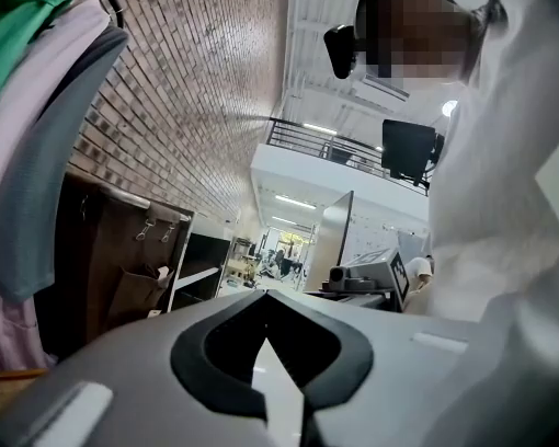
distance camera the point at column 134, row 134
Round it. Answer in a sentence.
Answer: The point at column 134, row 134 lies at roughly 2 feet from the camera.
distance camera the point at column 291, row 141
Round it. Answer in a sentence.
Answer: The point at column 291, row 141 is at a depth of 11 feet.
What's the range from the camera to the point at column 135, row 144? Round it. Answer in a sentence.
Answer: By my estimate, the point at column 135, row 144 is 2 feet from the camera.
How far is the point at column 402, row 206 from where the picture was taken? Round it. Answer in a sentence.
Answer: In camera coordinates, the point at column 402, row 206 has a depth of 11 feet.
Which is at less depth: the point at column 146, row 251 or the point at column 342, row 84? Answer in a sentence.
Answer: Of the point at column 146, row 251 and the point at column 342, row 84, the lower depth value goes to the point at column 146, row 251.
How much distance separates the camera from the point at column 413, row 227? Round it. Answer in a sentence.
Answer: The picture puts the point at column 413, row 227 at a depth of 12 feet.
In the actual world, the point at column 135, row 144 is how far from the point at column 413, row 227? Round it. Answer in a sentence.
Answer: The distance from the point at column 135, row 144 to the point at column 413, row 227 is 17 feet.
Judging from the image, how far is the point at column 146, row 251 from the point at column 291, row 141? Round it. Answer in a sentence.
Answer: The distance from the point at column 146, row 251 to the point at column 291, row 141 is 12 feet.
